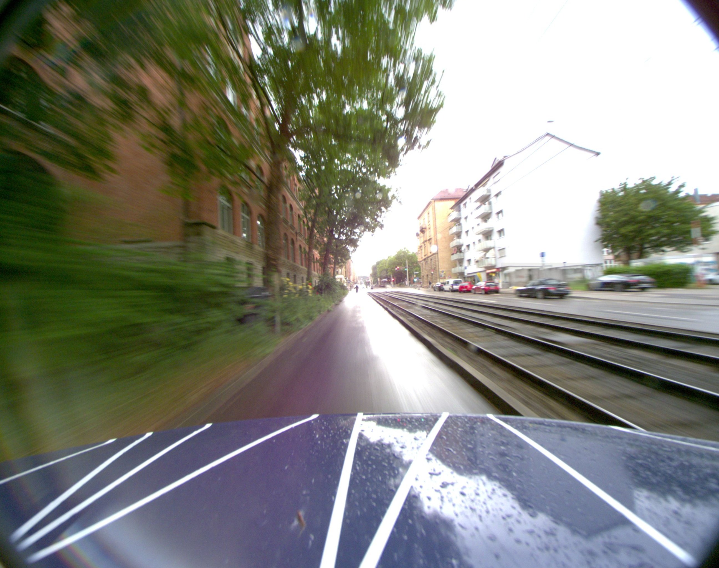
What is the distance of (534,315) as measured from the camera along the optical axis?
10.0m

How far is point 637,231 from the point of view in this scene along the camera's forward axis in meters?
30.0

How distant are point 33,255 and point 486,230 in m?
44.9

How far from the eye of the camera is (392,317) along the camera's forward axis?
1075cm

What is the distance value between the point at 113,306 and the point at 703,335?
36.3 feet

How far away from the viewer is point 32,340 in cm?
210

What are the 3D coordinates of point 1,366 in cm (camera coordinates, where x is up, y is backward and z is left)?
(-61, -194, 276)

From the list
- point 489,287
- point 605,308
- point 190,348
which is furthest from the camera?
point 489,287

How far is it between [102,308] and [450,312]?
1086 cm

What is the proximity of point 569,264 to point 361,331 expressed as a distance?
122 feet

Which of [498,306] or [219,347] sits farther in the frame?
[498,306]

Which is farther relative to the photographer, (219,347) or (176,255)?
(176,255)

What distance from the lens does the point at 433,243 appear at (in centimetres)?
5676

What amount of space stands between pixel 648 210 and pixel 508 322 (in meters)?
34.3

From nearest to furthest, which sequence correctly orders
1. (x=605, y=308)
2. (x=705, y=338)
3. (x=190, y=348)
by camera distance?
(x=190, y=348) < (x=705, y=338) < (x=605, y=308)

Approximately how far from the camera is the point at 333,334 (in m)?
8.58

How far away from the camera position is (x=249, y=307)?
17.4 ft

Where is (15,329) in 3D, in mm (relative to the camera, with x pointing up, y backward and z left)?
(-382, -2238, 3059)

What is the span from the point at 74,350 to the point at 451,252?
58548 millimetres

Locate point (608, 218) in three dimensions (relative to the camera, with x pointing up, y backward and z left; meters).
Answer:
(8.15, -30.11, -29.48)

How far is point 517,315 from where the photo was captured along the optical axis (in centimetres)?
1065

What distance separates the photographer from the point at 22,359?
1935 millimetres

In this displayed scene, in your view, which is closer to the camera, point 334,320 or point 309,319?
point 309,319
